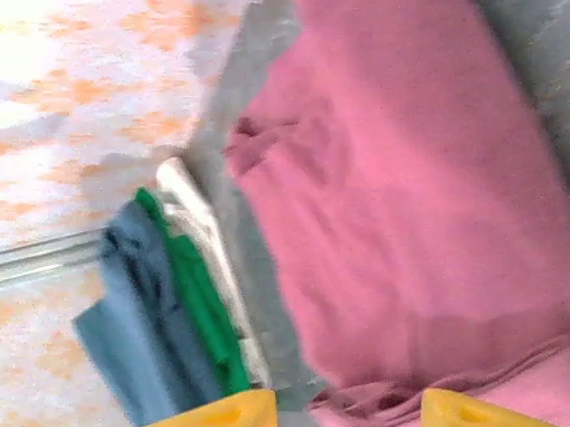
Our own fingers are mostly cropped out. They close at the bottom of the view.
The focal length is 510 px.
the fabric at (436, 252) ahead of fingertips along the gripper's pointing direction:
5.1 centimetres
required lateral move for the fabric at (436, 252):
right
